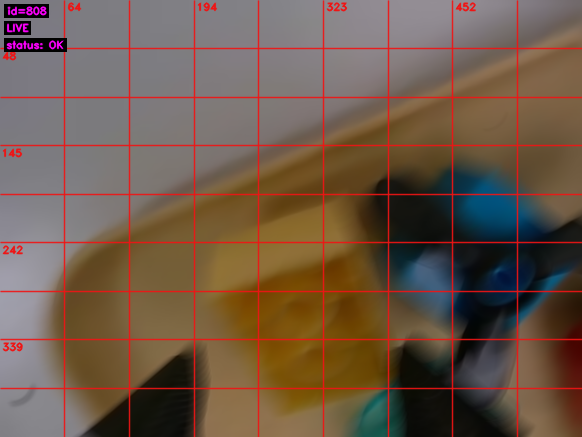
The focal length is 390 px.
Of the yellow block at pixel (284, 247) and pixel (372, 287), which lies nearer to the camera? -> yellow block at pixel (284, 247)
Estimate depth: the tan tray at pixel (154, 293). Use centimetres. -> 11.5
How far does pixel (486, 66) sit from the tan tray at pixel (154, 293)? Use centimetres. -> 10.7
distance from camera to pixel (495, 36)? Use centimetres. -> 10.0
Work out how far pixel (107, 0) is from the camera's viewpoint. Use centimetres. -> 9.8
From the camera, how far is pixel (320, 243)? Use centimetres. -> 8.4
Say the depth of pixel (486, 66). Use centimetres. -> 9.2
